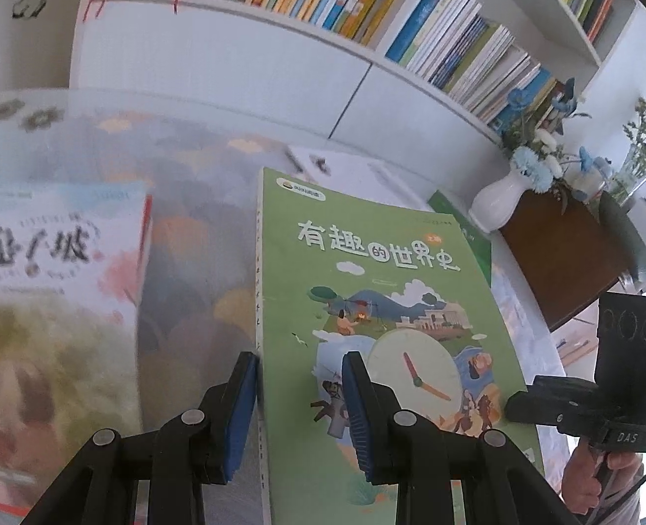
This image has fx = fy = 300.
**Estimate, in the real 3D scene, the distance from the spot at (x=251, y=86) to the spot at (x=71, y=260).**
approximately 0.416 m

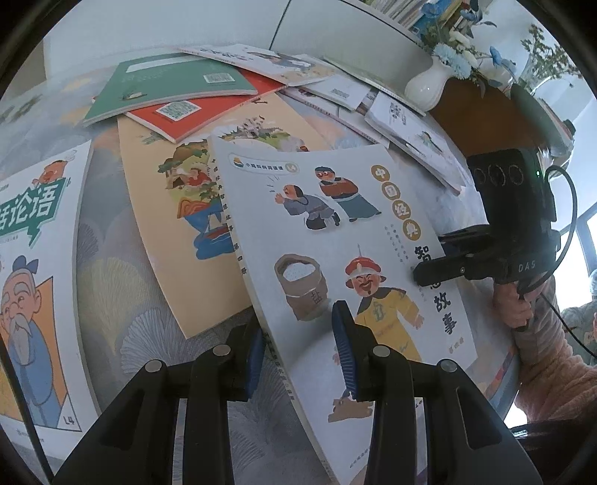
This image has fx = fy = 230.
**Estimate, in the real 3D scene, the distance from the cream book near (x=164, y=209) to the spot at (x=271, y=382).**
approximately 0.114 m

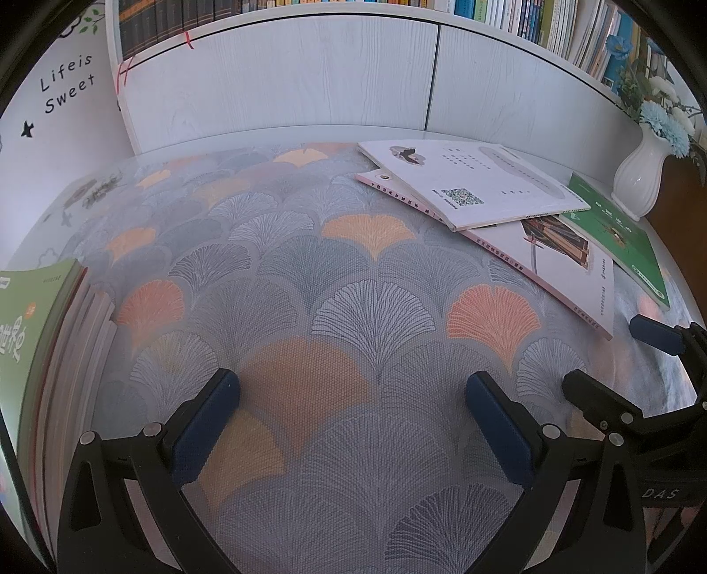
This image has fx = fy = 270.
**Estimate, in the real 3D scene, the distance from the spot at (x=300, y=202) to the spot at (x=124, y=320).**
approximately 0.145 m

